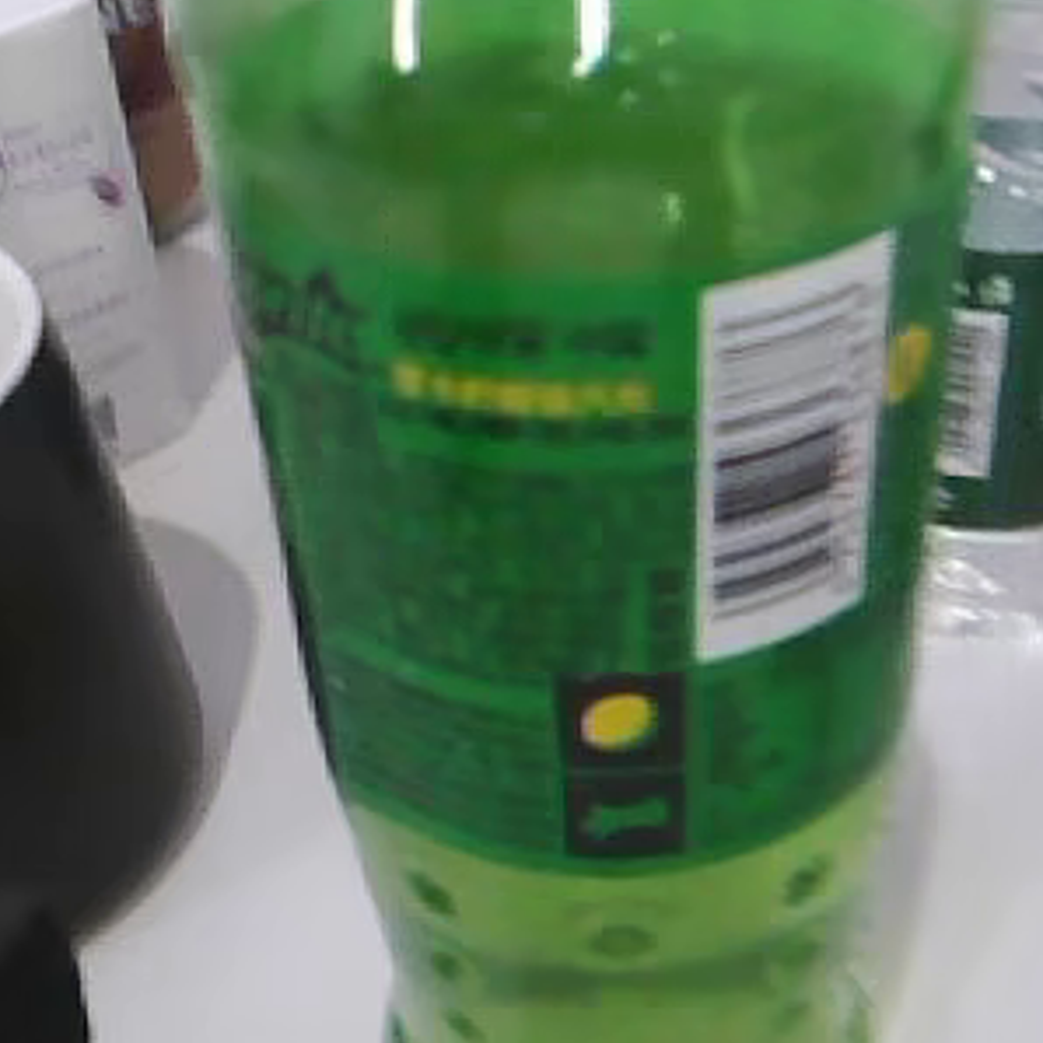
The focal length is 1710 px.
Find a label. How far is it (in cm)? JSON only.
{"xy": [607, 519], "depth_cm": 12.3}
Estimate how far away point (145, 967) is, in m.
0.252
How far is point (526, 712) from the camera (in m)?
0.135
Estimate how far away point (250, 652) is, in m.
0.302
